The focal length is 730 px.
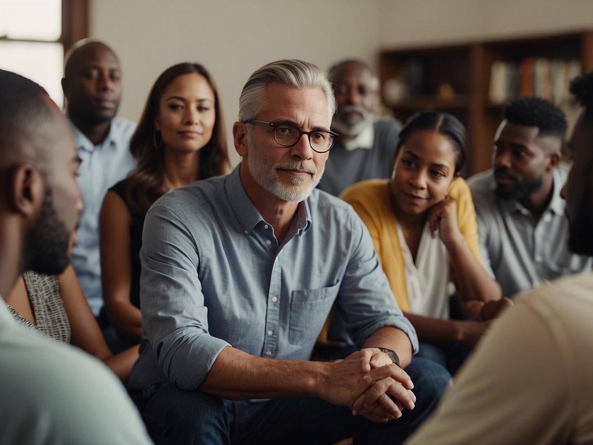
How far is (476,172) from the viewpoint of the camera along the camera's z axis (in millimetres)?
5776

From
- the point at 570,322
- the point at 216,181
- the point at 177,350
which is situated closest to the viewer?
the point at 570,322

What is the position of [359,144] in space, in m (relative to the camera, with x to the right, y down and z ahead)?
(0.34, -0.42, 3.90)

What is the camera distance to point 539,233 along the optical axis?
2.84m

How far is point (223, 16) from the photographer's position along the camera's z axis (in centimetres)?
566

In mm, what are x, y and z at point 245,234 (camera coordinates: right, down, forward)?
(-133, 32, 1907)

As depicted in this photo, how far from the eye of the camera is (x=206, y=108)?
8.88ft

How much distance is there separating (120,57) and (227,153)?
2.84 m

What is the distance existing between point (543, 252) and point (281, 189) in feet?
4.59

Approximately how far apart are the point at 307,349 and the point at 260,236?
13.6 inches

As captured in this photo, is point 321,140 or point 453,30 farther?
point 453,30

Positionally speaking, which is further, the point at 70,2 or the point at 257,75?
the point at 70,2

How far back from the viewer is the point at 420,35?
637cm

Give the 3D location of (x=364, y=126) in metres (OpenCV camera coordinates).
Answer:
(0.37, -0.52, 3.98)

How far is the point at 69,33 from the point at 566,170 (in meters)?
3.53

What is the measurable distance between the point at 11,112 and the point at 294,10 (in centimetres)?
529

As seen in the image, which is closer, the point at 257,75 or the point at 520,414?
the point at 520,414

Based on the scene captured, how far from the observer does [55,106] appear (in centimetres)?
108

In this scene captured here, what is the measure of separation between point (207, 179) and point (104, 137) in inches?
54.1

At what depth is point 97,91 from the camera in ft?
10.3

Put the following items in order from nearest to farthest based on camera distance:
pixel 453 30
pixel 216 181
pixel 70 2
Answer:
1. pixel 216 181
2. pixel 70 2
3. pixel 453 30

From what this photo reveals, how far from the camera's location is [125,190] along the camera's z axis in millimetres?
2460

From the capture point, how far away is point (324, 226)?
2.02m
